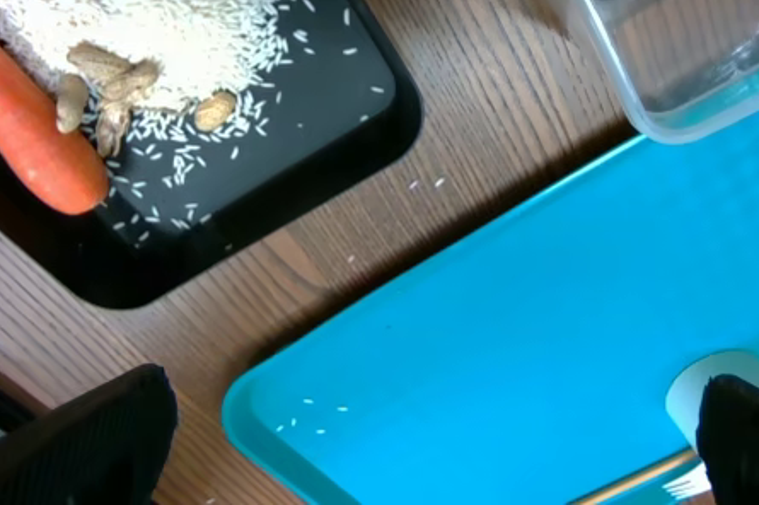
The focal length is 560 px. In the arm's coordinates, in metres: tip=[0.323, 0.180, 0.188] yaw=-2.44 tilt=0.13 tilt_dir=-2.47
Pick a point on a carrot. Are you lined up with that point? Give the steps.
Carrot: at (52, 157)
Where the gripper would land: (387, 91)
Gap right in the picture ≈ -0.147 m
Gap up in the picture ≈ -0.019 m
Picture right, in the arm's axes = (cos(yaw), sin(yaw)) = (cos(-2.44), sin(-2.44)) = (-0.764, -0.645)
Picture up, in the arm's axes = (-sin(yaw), cos(yaw)) = (0.645, -0.764)
Move = gap right × picture right + gap up × picture up = -0.147 × (-0.764, -0.645) + (-0.019) × (0.645, -0.764) = (0.100, 0.109) m
New position = tip + move = (0.323, 0.180) + (0.100, 0.109) = (0.423, 0.289) m
Length of the move = √(0.100² + 0.109²) = 0.148 m
Lined up (within 0.02 m)? 0.148 ≥ 0.02, so no
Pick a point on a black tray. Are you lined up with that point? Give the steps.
Black tray: at (343, 127)
Where the gripper would land: (387, 91)
Gap right in the picture ≈ -0.022 m
Gap up in the picture ≈ -0.018 m
Picture right, in the arm's axes = (cos(yaw), sin(yaw)) = (cos(-2.44), sin(-2.44)) = (-0.764, -0.645)
Picture up, in the arm's axes = (-sin(yaw), cos(yaw)) = (0.645, -0.764)
Move = gap right × picture right + gap up × picture up = -0.022 × (-0.764, -0.645) + (-0.018) × (0.645, -0.764) = (0.005, 0.028) m
New position = tip + move = (0.323, 0.180) + (0.005, 0.028) = (0.328, 0.208) m
Length of the move = √(0.005² + 0.028²) = 0.028 m
Lined up (within 0.02 m)? 0.028 ≥ 0.02, so no
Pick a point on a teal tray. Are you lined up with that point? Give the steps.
Teal tray: at (473, 391)
Where the gripper would land: (387, 91)
Gap right in the picture ≈ 0.051 m
Gap up in the picture ≈ -0.204 m
Picture right, in the arm's axes = (cos(yaw), sin(yaw)) = (cos(-2.44), sin(-2.44)) = (-0.764, -0.645)
Picture up, in the arm's axes = (-sin(yaw), cos(yaw)) = (0.645, -0.764)
Move = gap right × picture right + gap up × picture up = 0.051 × (-0.764, -0.645) + (-0.204) × (0.645, -0.764) = (-0.171, 0.123) m
New position = tip + move = (0.323, 0.180) + (-0.171, 0.123) = (0.152, 0.303) m
Length of the move = √((-0.171)² + 0.123²) = 0.211 m
Lined up (within 0.02 m)? 0.211 ≥ 0.02, so no
